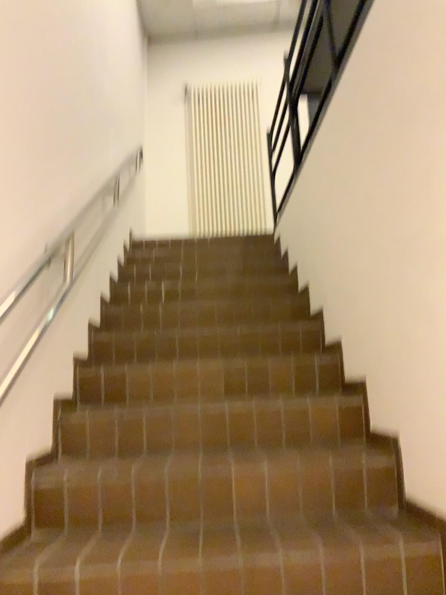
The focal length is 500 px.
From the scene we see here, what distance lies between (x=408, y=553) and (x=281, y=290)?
208cm

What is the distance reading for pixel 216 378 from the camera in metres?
2.26

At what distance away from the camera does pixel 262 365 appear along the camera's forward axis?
2369mm

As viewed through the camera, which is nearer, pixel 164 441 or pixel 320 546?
pixel 320 546

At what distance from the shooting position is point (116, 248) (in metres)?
3.79

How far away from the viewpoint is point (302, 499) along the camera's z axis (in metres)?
1.57

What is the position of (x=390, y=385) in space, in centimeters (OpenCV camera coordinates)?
(54, 30, 160)

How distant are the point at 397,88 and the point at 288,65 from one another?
5.07 ft

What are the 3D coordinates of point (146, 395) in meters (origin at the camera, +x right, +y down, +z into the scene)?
(-0.32, 0.44, 2.12)

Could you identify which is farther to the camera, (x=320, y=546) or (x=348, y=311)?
(x=348, y=311)

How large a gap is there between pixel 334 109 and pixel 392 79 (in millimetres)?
703

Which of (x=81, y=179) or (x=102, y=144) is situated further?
(x=102, y=144)

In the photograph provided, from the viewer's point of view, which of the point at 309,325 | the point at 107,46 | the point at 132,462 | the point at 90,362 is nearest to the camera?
the point at 132,462

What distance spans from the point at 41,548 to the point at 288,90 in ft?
8.50

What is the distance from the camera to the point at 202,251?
4.37 meters

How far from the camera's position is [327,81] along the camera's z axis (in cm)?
269

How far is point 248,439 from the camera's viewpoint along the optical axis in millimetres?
1860

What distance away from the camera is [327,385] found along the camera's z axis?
7.38 ft

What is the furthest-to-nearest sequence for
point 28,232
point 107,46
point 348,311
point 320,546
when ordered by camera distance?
point 107,46
point 348,311
point 28,232
point 320,546

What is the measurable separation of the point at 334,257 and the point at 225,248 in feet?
7.23

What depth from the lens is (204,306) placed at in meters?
3.13

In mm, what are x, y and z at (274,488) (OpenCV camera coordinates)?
(166, 627, 1585)

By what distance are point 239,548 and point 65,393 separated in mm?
946
